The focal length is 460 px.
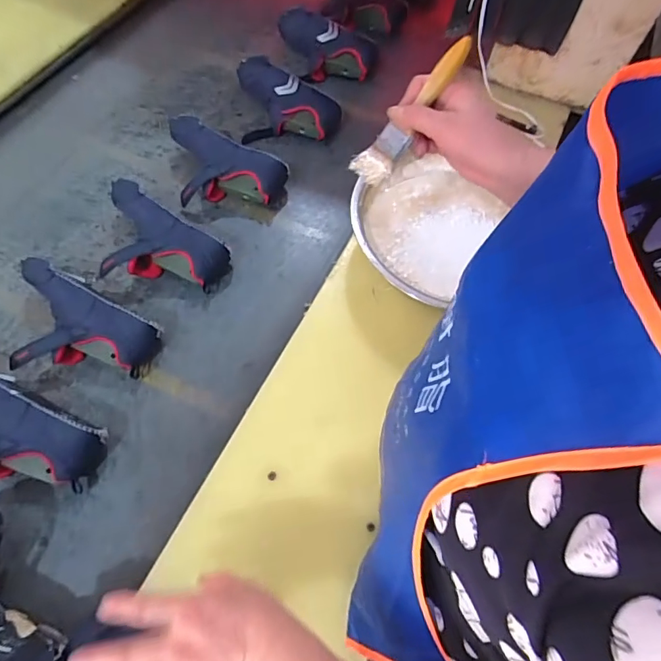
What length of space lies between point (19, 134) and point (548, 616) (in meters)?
1.211

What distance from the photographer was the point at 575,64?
89.1 cm

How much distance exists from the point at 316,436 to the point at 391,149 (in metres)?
0.385

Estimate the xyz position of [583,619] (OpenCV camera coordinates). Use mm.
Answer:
(87, 99, 162)

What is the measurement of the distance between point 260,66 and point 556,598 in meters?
1.051

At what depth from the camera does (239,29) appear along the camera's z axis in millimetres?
1196

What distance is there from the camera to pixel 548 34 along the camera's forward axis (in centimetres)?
86.3

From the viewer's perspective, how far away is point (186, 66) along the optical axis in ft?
3.637

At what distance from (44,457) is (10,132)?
751mm

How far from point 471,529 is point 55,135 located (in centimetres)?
115.4

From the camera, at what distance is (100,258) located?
83.2 centimetres

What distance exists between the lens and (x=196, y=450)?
0.665m

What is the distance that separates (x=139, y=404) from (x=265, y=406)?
0.200 m

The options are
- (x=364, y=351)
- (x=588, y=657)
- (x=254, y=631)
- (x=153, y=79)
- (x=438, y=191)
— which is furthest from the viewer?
(x=153, y=79)

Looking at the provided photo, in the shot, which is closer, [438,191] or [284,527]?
[284,527]

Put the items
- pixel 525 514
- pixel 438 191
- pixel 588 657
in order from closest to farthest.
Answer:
pixel 588 657 < pixel 525 514 < pixel 438 191

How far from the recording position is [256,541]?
57.6 cm

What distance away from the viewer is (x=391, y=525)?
0.397 m

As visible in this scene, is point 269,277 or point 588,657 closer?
point 588,657

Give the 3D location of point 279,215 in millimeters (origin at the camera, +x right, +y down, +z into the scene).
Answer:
(-98, -220, 882)

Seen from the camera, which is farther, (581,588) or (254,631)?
(254,631)

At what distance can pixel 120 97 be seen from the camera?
1010mm

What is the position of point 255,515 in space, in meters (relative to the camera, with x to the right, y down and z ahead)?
(-0.094, 0.232, 0.590)
